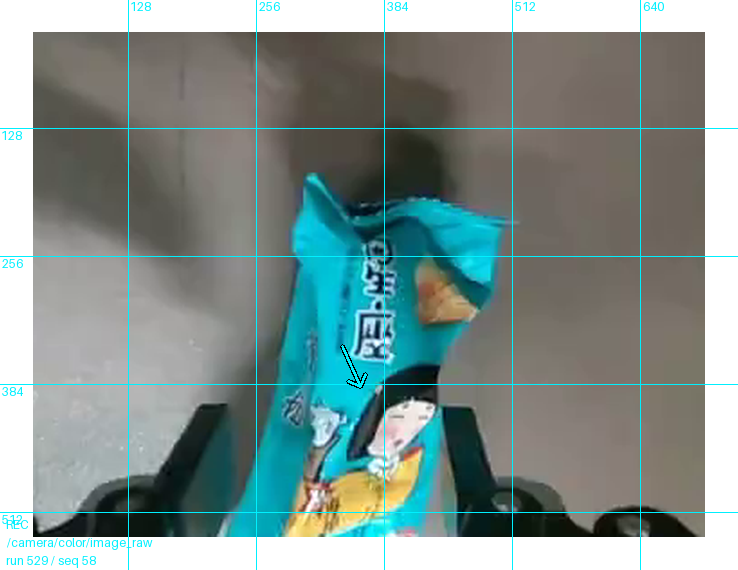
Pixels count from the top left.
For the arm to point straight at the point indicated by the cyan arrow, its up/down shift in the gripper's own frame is 9 mm up.
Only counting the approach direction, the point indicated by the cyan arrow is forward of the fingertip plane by 6 mm.
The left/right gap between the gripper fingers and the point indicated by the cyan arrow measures 4 mm right.
